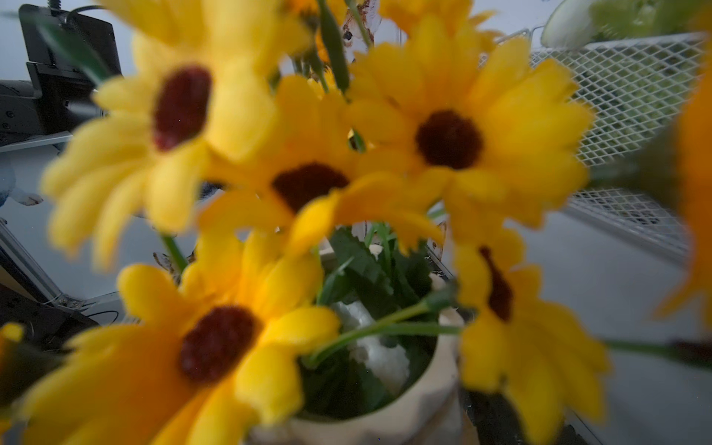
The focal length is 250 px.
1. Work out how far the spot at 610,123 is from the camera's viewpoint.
approximately 16.3 cm
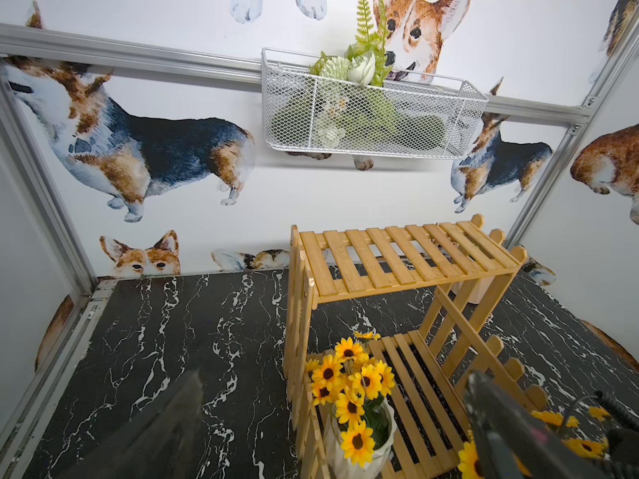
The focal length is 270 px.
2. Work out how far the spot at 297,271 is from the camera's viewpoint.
approximately 30.0 cm
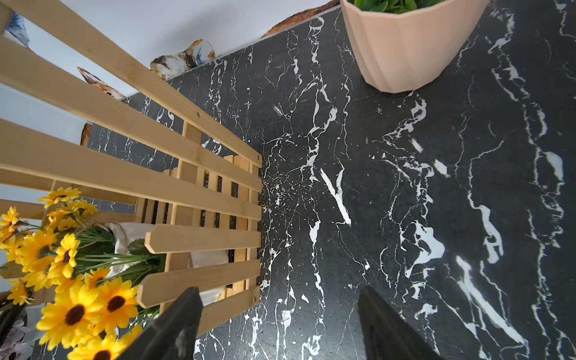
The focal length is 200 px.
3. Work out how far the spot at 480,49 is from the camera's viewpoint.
approximately 23.9 cm
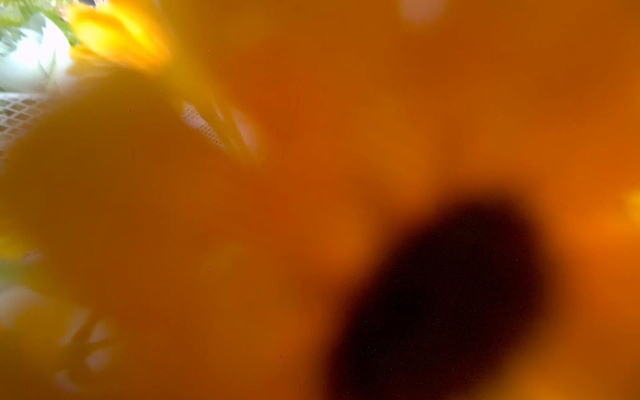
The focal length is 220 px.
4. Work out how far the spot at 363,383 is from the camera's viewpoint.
approximately 4.4 cm
